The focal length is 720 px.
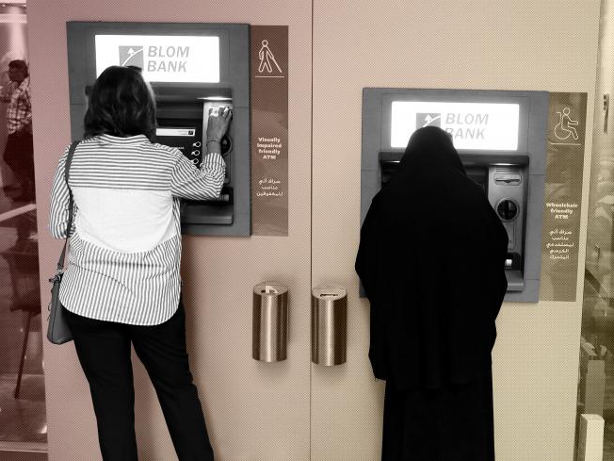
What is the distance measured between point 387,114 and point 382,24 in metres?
0.33

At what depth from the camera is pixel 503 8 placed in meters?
2.66

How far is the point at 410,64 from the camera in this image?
8.80ft

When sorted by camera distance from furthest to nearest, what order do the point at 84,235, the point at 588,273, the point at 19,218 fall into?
the point at 19,218 > the point at 588,273 > the point at 84,235

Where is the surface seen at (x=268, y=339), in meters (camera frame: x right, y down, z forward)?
(-0.15, 0.42, 2.72)

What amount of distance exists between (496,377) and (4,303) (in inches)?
118

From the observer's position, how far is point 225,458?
2957mm

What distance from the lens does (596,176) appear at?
3217 millimetres

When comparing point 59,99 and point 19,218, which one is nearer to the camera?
point 59,99

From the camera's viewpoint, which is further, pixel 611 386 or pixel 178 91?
pixel 611 386

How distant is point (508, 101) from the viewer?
8.73ft

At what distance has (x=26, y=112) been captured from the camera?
396 cm

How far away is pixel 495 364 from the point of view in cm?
284

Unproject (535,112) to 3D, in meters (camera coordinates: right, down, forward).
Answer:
(0.84, -0.43, 2.66)

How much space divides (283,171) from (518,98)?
91 cm

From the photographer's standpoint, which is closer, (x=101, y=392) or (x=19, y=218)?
(x=101, y=392)

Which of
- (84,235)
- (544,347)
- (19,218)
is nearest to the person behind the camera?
(84,235)

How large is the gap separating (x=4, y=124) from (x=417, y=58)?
8.01 feet

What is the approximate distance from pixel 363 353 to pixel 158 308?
89cm

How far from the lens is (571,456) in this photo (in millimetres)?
2894

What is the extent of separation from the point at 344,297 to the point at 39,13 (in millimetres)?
1601

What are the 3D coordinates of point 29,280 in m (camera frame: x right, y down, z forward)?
(-1.63, 0.29, 4.17)

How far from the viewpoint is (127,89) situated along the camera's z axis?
2339 mm
